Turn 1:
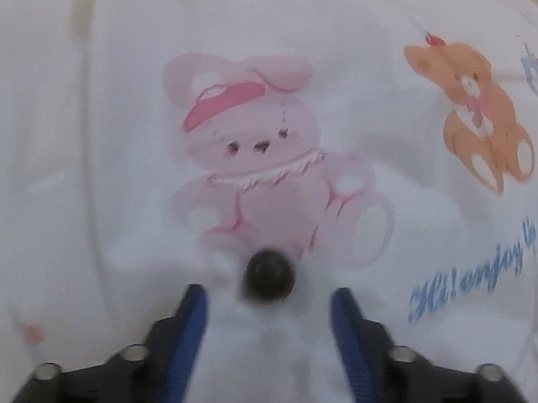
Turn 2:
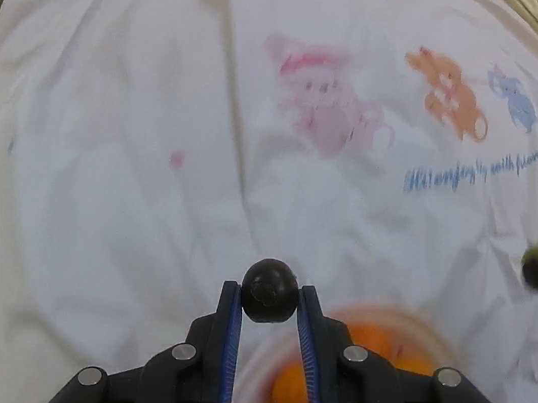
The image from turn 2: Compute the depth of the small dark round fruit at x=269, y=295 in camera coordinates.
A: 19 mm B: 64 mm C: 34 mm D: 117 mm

D: 117 mm

